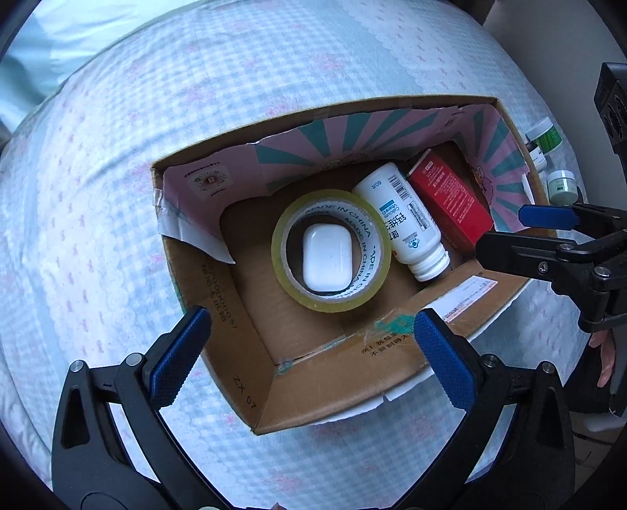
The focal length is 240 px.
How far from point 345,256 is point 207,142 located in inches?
5.50

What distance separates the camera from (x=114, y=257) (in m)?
0.195

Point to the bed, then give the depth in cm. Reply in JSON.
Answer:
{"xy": [273, 70], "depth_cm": 24.3}

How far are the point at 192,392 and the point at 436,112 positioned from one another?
1.136 feet

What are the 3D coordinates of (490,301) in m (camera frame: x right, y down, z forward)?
(0.134, 0.046, 0.143)

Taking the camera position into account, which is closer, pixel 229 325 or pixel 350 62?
pixel 229 325

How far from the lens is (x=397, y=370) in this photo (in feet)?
0.410

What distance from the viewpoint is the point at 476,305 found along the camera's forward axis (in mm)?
148

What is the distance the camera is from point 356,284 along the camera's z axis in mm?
194

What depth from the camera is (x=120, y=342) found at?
0.182 meters

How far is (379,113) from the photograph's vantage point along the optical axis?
0.152 metres

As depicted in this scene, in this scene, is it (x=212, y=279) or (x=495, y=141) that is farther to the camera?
(x=495, y=141)

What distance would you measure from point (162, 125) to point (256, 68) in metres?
0.135

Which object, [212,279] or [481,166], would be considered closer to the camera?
[212,279]

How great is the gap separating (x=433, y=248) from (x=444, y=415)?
22.0 centimetres

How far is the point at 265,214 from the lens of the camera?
0.213 m

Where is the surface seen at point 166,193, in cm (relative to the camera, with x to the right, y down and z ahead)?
(-8.6, -2.7, 12.1)

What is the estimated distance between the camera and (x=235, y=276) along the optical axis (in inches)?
7.94
